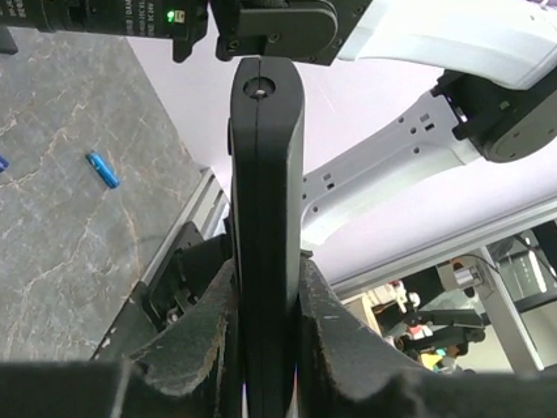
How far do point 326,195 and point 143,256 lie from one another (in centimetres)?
19.8

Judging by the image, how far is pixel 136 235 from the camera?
20.91 inches

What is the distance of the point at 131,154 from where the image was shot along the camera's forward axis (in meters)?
0.599

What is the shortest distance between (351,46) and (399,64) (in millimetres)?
540

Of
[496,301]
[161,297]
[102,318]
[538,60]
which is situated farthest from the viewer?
[496,301]

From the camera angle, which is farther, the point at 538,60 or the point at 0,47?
the point at 0,47

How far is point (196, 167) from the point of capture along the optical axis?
2.619ft

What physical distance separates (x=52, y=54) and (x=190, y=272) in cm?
26.6

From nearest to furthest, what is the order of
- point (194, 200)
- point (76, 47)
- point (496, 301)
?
1. point (76, 47)
2. point (194, 200)
3. point (496, 301)

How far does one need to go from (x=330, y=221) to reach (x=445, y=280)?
0.697 metres

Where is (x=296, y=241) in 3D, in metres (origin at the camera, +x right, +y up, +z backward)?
(0.004, -0.006, -0.103)

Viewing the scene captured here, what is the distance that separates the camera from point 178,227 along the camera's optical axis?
0.637 metres

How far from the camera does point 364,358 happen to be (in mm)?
76

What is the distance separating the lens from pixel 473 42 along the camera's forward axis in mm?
328

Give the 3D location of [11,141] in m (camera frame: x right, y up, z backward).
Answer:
(-0.210, 0.053, -0.399)

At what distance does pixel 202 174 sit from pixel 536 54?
0.568m

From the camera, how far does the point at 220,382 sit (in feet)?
0.244

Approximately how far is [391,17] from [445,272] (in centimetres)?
89.6

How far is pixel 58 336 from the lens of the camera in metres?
0.363

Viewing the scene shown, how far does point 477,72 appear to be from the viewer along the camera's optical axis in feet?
1.171

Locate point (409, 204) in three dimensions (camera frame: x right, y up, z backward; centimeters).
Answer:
(22.6, 0.8, -88.0)

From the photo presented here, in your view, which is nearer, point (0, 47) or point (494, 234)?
point (0, 47)

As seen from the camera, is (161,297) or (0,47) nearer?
(0,47)
